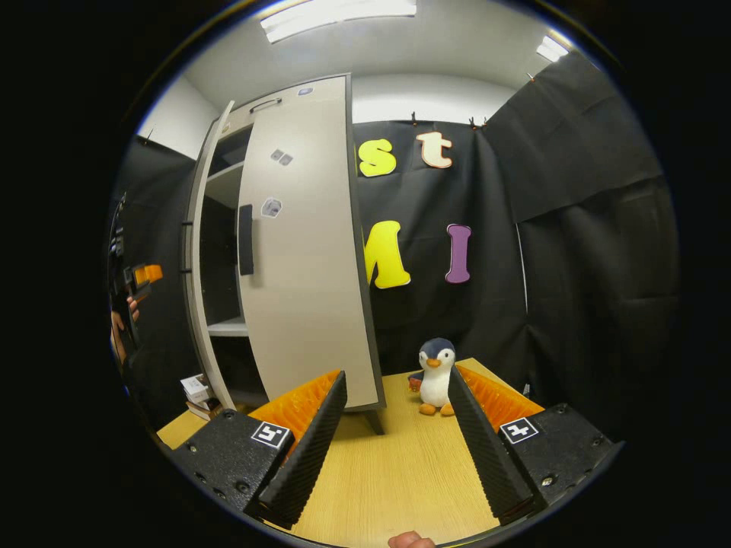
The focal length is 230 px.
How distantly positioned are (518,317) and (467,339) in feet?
1.013

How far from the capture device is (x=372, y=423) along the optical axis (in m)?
0.403

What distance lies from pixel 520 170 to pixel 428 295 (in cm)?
86.9

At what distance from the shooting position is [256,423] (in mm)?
68

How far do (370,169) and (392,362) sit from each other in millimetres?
1017

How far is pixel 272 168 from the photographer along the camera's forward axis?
0.385 meters

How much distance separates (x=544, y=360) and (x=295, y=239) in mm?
1173

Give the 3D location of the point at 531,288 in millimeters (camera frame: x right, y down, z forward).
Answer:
(794, 64, 896)

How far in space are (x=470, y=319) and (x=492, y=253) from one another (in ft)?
1.232

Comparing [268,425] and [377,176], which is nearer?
[268,425]

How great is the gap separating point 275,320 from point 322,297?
0.331 ft

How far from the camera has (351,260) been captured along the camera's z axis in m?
0.388

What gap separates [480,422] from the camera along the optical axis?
0.070 m

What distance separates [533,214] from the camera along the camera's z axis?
80.7cm

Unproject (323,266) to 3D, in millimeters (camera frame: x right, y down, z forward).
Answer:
(-71, -16, 385)

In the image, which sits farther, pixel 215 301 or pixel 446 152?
pixel 446 152

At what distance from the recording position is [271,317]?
378 mm

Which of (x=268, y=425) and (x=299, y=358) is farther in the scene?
(x=299, y=358)

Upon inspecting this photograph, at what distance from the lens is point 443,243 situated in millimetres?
989

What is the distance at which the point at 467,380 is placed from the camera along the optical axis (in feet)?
0.378

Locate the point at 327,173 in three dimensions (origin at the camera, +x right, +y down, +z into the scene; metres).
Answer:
(-0.076, -0.217, 0.390)

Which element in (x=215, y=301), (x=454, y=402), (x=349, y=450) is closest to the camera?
(x=454, y=402)

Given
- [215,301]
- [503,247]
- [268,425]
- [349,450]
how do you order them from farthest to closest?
[503,247], [215,301], [349,450], [268,425]
